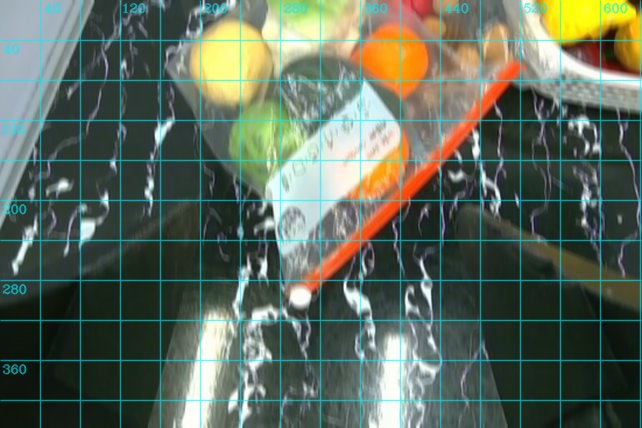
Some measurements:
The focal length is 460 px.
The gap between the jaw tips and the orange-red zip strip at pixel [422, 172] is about 22.9 centimetres.
